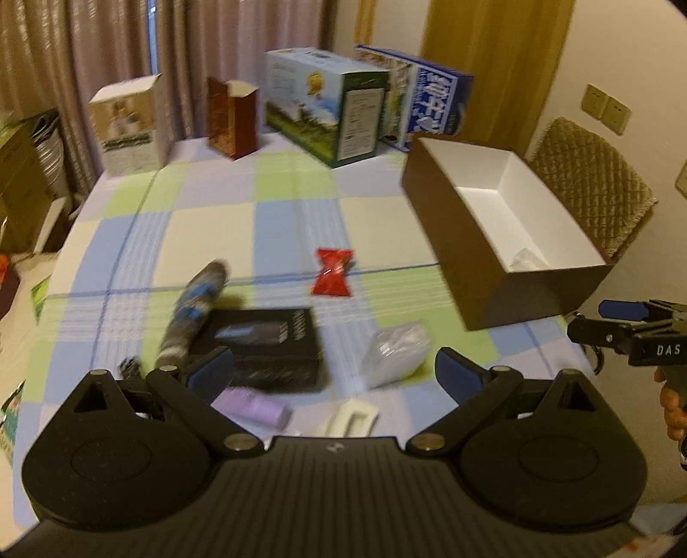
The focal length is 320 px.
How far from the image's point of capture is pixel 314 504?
43 mm

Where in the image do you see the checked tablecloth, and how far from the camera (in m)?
(206, 231), 0.464 m

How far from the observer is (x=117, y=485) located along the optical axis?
0.039 metres

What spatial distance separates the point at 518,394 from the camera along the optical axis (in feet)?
0.261

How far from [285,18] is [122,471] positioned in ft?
5.165

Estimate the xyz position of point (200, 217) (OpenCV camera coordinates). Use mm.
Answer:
(-220, -89, 482)

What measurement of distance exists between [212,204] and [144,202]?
138mm

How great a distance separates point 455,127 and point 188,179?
55.9cm

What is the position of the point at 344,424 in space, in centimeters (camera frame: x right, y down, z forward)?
(0.8, 13.9, 27.2)

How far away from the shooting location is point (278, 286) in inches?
16.21

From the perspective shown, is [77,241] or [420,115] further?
[420,115]

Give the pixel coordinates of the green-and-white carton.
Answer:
(326, 107)

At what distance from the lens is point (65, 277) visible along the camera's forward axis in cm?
36.5

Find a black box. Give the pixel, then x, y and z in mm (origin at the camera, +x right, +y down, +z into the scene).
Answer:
(261, 344), at (-69, 67, 290)

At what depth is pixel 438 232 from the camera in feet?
1.510

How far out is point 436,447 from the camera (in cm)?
5.8

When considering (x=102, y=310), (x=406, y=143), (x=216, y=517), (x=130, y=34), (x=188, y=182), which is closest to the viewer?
(x=216, y=517)

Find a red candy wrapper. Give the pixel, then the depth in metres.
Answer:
(330,273), 0.404 metres

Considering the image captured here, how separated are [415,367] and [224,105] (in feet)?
1.805

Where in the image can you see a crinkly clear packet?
[398, 353]

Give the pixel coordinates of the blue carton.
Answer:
(433,107)

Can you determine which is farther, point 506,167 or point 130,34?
point 130,34

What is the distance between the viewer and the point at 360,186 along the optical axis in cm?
58.3
